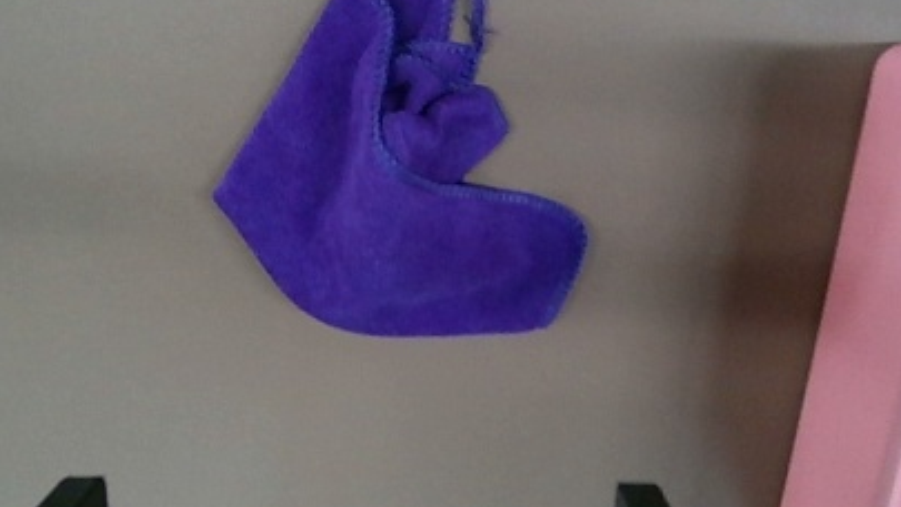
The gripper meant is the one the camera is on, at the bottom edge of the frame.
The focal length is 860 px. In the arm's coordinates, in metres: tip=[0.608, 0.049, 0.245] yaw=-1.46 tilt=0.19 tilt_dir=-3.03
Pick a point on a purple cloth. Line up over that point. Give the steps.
Purple cloth: pixel (345, 196)
Where the gripper would land: (396, 181)
Gap right in the picture ≈ -0.022 m
Gap up in the picture ≈ -0.011 m
Picture right, in the arm's axes = (cos(yaw), sin(yaw)) = (cos(-1.46), sin(-1.46)) = (0.111, -0.994)
Picture up, in the arm's axes = (-sin(yaw), cos(yaw)) = (0.994, 0.111)
Move = gap right × picture right + gap up × picture up = -0.022 × (0.111, -0.994) + (-0.011) × (0.994, 0.111) = (-0.013, 0.021) m
Goal = tip + move = (0.608, 0.049) + (-0.013, 0.021) = (0.595, 0.070) m
Distance to move = √((-0.013)² + 0.021²) = 0.025 m
Lined up before the move (within 0.02 m)? 0.025 ≥ 0.02, so no
